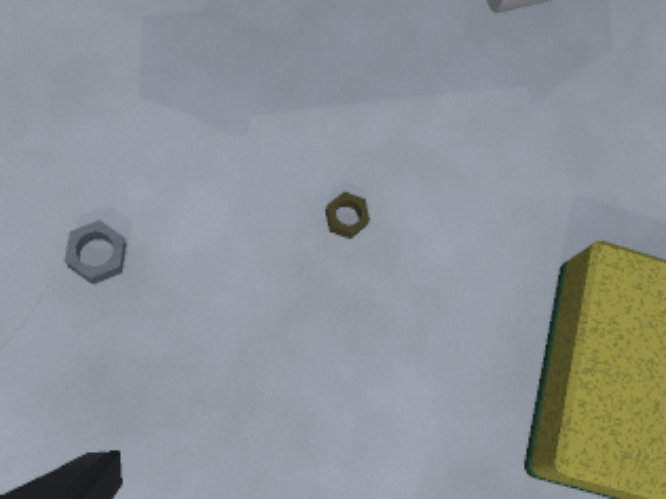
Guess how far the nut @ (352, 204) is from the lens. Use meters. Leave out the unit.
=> 0.291
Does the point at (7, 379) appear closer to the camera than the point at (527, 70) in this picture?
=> yep
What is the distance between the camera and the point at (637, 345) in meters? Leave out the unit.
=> 0.263
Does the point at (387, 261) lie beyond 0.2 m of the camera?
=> yep
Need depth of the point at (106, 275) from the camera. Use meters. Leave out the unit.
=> 0.274
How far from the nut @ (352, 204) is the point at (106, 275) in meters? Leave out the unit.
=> 0.080
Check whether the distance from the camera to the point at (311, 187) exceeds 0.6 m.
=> nope
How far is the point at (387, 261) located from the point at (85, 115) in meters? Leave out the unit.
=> 0.109
